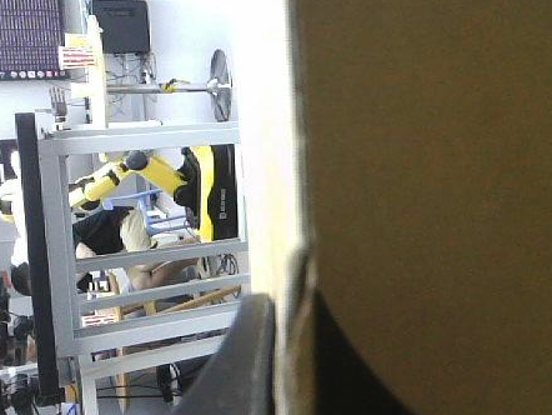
- sensor-to-pixel [125, 36] distance: 3.5 m
- pixel [192, 136] observed depth: 1.4 m
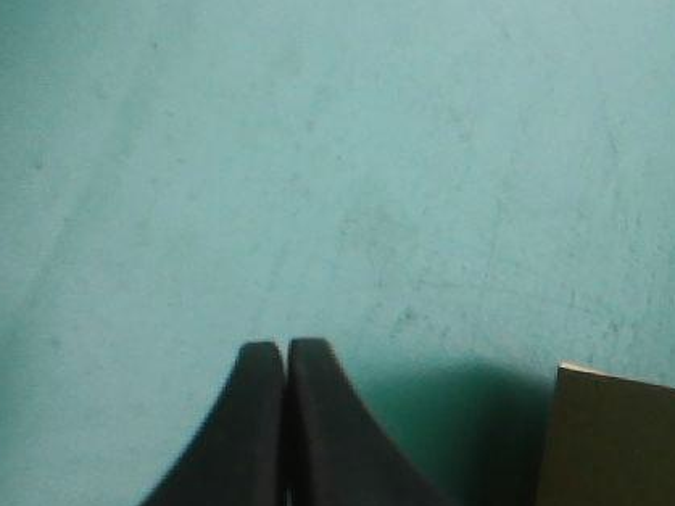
- sensor-to-pixel [582, 89] distance: 0.4 m
- pixel [203, 0] observed depth: 0.3 m
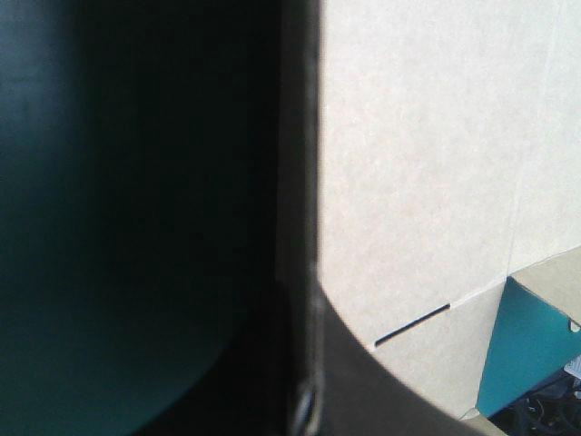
- sensor-to-pixel [41, 30] distance: 0.1 m
